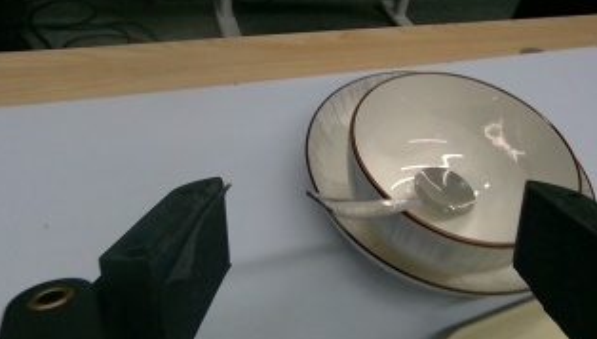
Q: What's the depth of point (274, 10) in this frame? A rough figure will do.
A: Around 1688 mm.
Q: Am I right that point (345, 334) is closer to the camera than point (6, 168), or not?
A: yes
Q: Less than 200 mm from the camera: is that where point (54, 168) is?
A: no
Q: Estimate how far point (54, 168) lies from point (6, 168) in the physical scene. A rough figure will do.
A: I'd say 25 mm.
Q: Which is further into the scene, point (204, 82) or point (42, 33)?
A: That would be point (42, 33).
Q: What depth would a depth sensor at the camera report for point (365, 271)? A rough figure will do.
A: 227 mm or so.
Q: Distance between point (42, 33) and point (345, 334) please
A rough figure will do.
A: Straight line: 1610 mm.
